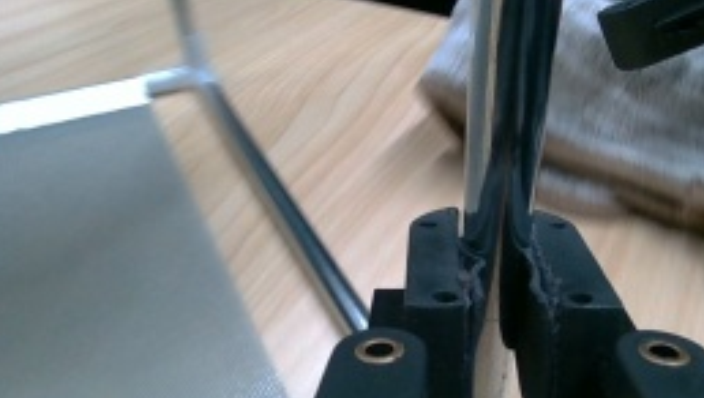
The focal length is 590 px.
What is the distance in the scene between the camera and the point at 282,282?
208 mm

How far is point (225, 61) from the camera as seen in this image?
1.166 ft

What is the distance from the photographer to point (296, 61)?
13.91 inches

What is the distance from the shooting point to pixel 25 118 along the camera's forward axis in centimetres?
30.7

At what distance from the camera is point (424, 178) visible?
25.4 cm

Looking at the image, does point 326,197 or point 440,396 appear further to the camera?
point 326,197

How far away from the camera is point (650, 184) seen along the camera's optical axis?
0.698 ft

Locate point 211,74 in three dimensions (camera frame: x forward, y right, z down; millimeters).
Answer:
(340, -75, -68)

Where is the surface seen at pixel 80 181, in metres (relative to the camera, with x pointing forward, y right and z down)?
(0.263, -0.111, -0.007)

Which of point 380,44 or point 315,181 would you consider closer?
point 315,181

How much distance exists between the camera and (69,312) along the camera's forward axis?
0.665 feet

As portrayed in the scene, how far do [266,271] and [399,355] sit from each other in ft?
0.487

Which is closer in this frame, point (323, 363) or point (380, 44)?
point (323, 363)

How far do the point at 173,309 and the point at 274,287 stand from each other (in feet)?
0.107

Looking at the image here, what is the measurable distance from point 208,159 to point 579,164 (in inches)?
6.26

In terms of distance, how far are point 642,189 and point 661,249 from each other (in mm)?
24

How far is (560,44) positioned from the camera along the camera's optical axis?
22.2 cm

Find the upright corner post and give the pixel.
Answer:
(487, 64)
